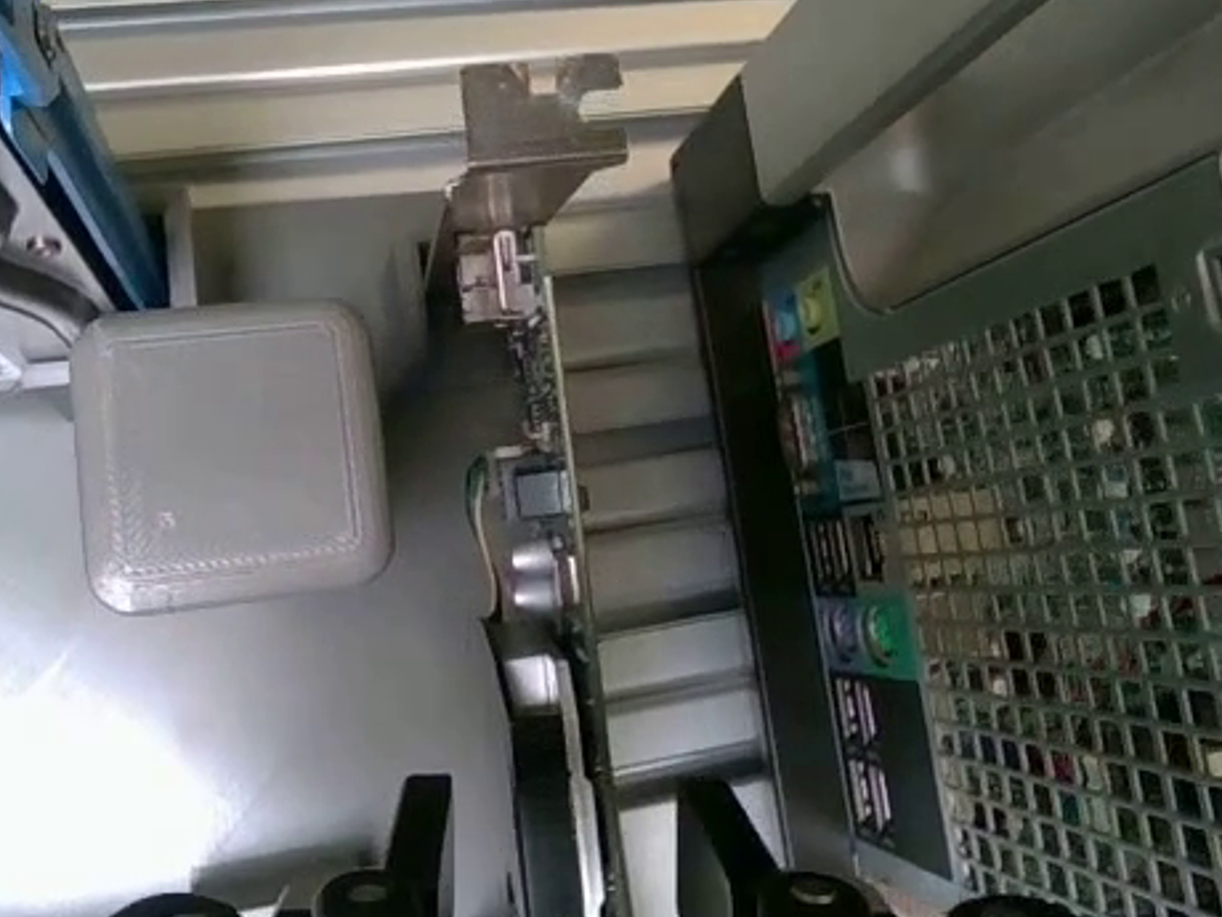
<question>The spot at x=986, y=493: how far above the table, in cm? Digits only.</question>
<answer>7.9</answer>
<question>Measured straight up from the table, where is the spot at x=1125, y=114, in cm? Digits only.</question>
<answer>13.0</answer>
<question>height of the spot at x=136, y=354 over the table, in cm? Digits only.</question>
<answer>14.1</answer>
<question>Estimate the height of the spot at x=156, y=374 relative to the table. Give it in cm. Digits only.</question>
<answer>14.1</answer>
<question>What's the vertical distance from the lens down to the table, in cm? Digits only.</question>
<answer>24.0</answer>
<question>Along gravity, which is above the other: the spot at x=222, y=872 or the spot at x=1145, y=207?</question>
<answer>spot at x=1145, y=207</answer>
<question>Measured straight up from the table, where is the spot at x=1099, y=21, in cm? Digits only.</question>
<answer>13.1</answer>
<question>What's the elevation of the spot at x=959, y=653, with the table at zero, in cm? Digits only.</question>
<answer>6.1</answer>
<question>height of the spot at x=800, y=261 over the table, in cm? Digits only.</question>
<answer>3.5</answer>
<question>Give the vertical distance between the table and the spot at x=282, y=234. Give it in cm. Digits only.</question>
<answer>0.0</answer>
